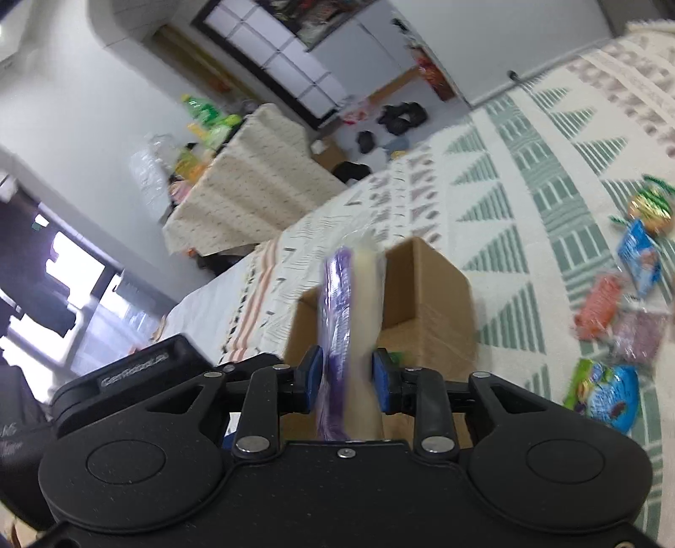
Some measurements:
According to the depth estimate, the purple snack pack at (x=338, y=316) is thirteen centimetres from the camera.
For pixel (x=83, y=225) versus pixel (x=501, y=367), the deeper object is pixel (x=83, y=225).
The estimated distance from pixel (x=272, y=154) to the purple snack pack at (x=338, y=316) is eighty-four centimetres.
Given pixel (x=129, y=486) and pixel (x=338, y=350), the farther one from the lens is pixel (x=338, y=350).
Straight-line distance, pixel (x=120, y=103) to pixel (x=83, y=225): seventy-three centimetres.
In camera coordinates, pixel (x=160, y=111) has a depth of one hundred thirty-four centimetres.
